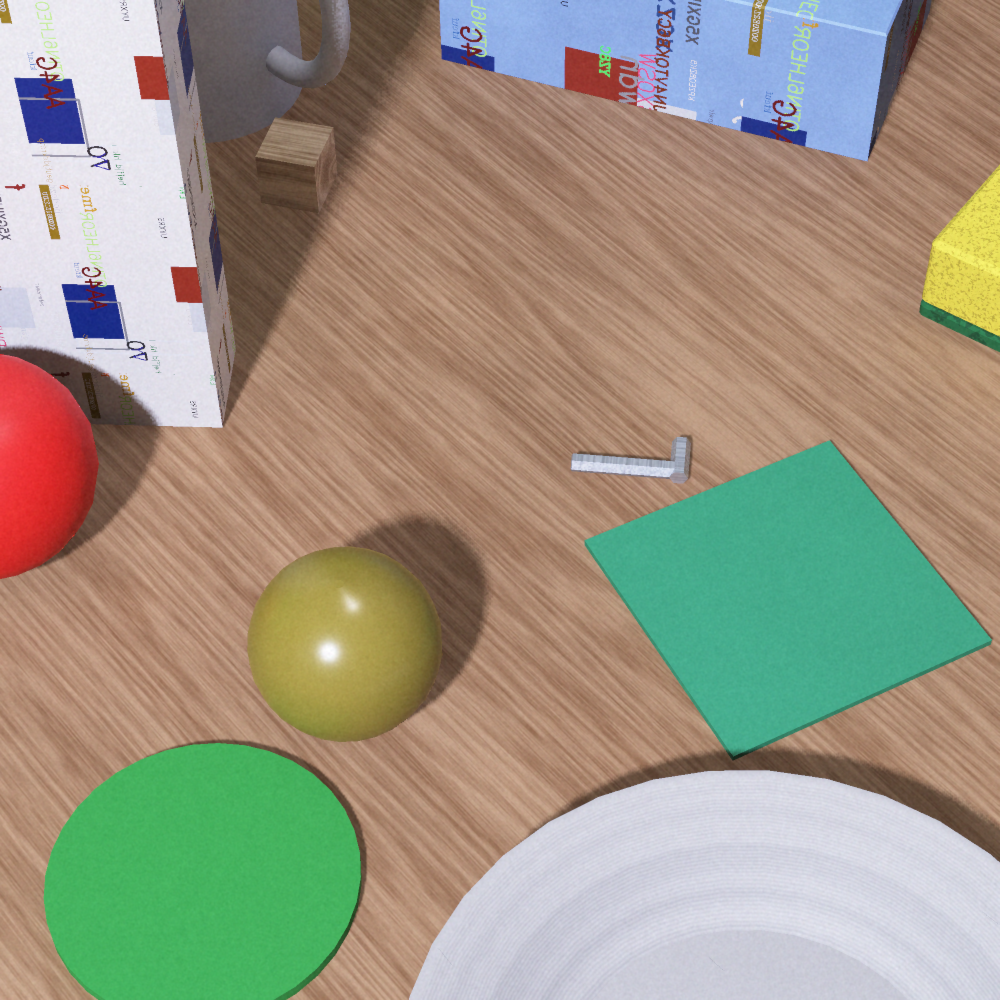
<question>Quick sanity check: the point at column 32, row 262 more than 60 inches out from the camera? (yes/no)</question>
<answer>No.</answer>
<question>Estimate the camera's range to the cube at column 296, row 165. (Unit: inches) Digits only.</question>
<answer>30.8</answer>
<question>Can you tell how far the tile at column 784, row 598 is from the camera? (Unit: inches) Digits only.</question>
<answer>26.7</answer>
<question>Is the coaster at column 203, row 878 at less than 50 inches from the camera? (yes/no)</question>
<answer>Yes.</answer>
<question>Tell me how far into the scene the point at column 218, row 138 sits, measured from the camera. (Unit: inches) Digits only.</question>
<answer>32.3</answer>
<question>the point at column 775, row 384 vs the point at column 25, row 28, which is further away</question>
<answer>point at column 775, row 384</answer>
